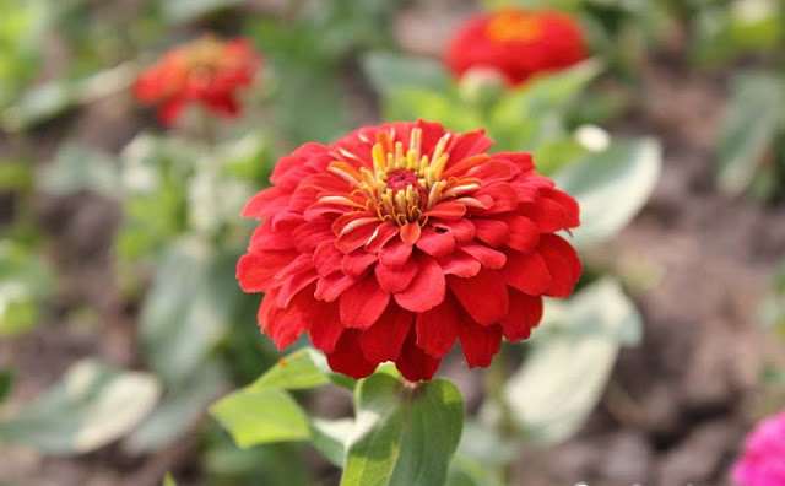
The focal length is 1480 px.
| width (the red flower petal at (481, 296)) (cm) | 1.4 |
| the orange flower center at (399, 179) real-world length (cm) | 3.6 |
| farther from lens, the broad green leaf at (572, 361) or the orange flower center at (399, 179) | broad green leaf |
